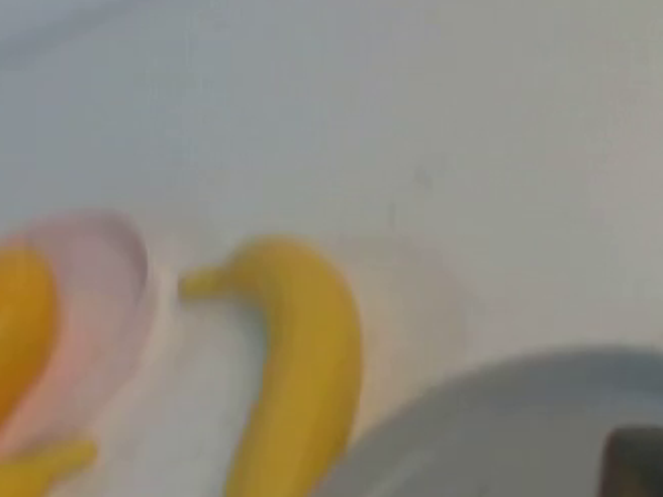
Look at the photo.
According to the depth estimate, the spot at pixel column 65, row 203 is 645 mm from the camera.
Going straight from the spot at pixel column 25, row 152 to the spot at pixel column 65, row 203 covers 79 mm.
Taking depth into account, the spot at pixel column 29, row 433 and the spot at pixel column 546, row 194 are 236 mm apart.
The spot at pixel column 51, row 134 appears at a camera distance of 709 mm.
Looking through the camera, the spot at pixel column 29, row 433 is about 508 mm away.
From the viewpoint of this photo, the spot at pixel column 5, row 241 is 631 mm away.
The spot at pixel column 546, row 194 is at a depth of 498 mm.
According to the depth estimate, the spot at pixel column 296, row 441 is 425 mm from the camera.
